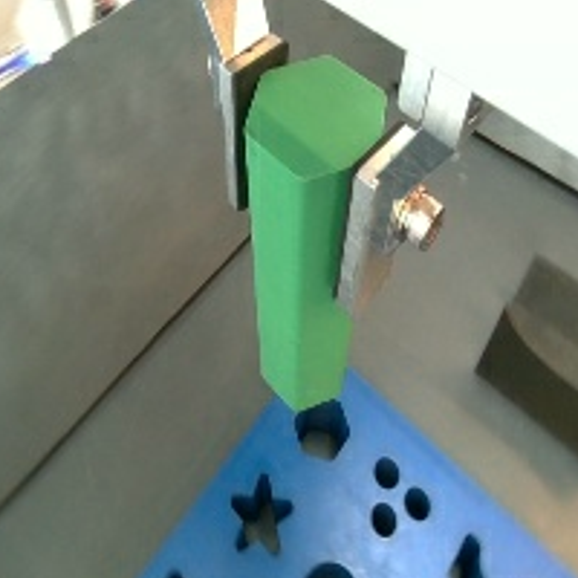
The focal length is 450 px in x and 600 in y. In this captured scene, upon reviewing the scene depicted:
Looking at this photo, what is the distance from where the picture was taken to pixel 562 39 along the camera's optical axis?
6.6cm

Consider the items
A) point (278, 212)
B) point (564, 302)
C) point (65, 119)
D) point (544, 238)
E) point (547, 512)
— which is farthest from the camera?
point (544, 238)

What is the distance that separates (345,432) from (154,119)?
10.00 inches

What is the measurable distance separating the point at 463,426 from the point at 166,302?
0.291 metres

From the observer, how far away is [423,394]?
41.3cm

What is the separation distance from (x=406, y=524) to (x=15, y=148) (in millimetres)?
337

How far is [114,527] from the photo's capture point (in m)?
0.359

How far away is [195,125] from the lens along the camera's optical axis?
425 millimetres

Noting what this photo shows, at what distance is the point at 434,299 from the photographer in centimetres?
46.3

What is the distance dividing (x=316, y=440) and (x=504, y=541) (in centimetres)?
15.1

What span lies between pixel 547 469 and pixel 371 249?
34.3cm

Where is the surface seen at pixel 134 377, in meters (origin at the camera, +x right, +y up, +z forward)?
(-0.148, -0.064, 0.426)

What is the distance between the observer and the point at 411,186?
4.41 inches

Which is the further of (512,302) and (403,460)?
(512,302)

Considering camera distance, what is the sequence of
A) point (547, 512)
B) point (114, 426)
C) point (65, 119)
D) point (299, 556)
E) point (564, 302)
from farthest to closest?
1. point (564, 302)
2. point (114, 426)
3. point (547, 512)
4. point (65, 119)
5. point (299, 556)

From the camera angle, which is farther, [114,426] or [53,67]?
[114,426]

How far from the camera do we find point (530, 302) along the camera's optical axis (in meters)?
0.441

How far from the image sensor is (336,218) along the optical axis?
126 millimetres

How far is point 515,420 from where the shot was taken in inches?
15.76

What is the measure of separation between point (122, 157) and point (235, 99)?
0.914ft

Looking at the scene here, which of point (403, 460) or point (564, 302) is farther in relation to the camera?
point (564, 302)

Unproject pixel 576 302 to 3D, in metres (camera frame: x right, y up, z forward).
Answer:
(0.271, -0.010, 0.432)

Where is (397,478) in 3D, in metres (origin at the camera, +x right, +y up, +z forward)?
(0.081, -0.106, 0.334)
